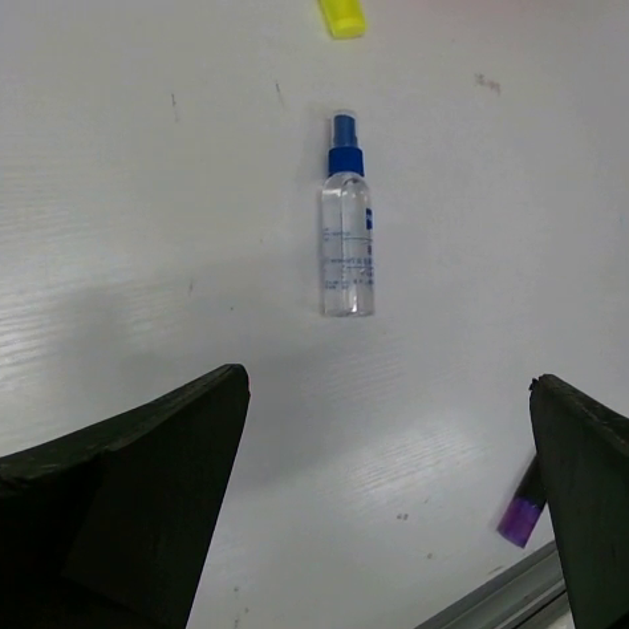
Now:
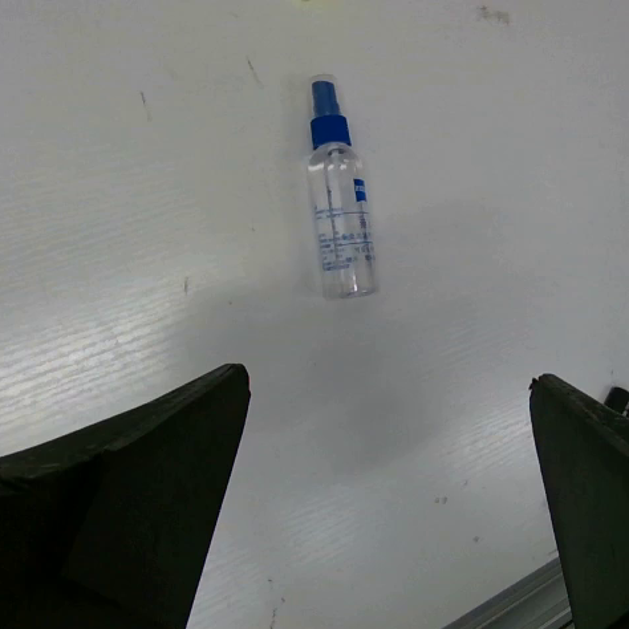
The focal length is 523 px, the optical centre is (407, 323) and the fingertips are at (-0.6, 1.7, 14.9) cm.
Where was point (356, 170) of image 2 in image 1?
[366, 200]
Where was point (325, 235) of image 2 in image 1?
[333, 256]
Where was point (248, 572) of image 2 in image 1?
[216, 579]
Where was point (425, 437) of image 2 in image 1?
[394, 455]
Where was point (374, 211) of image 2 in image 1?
[375, 240]
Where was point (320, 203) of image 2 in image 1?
[331, 226]
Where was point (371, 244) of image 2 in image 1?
[372, 270]
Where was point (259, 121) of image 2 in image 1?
[279, 141]
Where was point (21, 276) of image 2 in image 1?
[24, 257]
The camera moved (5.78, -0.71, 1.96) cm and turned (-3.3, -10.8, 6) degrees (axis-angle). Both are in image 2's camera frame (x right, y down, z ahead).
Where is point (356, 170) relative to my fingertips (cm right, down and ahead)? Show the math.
In image 1: (366, 200)
Lens distortion: small
Without the rotation = (366, 200) rotated by (3.3, 10.8, -6) degrees = (450, 167)
Disparity in x = 450 − 356 = 94 px
Pixels from centre = 450 − 407 = 43 px
Depth = (focal length × move right − pixels from centre × move ahead) ÷ disparity = (523 × 5.78 − 43 × 1.96) ÷ 94 = (3022.94 − 84.28) ÷ 94 = 2938.66 ÷ 94 = 31.3 cm
Right of the camera = (x − centre x) × depth ÷ focal length = (356 − 407) × 31.3 ÷ 523 = -3.1 cm
Down from the camera = (y − centre y) × depth ÷ focal length = (170 − 323) × 31.3 ÷ 523 = -9.2 cm
Offset = (right, down, depth) − fingertips = (-3.1, -9.2, 31.3) − (-0.6, 1.7, 14.9) = (-2.5, -10.9, 16.4) cm
Between the fingers? no
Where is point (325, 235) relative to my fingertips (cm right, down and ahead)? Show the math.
In image 1: (333, 256)
Lens distortion: small
Without the rotation = (333, 256) rotated by (3.3, 10.8, -6) degrees = (424, 229)
Disparity in x = 424 − 325 = 99 px
Pixels from centre = 424 − 407 = 17 px
Depth = (focal length × move right − pixels from centre × move ahead) ÷ disparity = (523 × 5.78 − 17 × 1.96) ÷ 99 = (3022.94 − 33.32) ÷ 99 = 2989.62 ÷ 99 = 30.2 cm
Right of the camera = (x − centre x) × depth ÷ focal length = (325 − 407) × 30.2 ÷ 523 = -4.7 cm
Down from the camera = (y − centre y) × depth ÷ focal length = (235 − 323) × 30.2 ÷ 523 = -5.1 cm
Offset = (right, down, depth) − fingertips = (-4.7, -5.1, 30.2) − (-0.6, 1.7, 14.9) = (-4.1, -6.8, 15.3) cm
Between the fingers? no
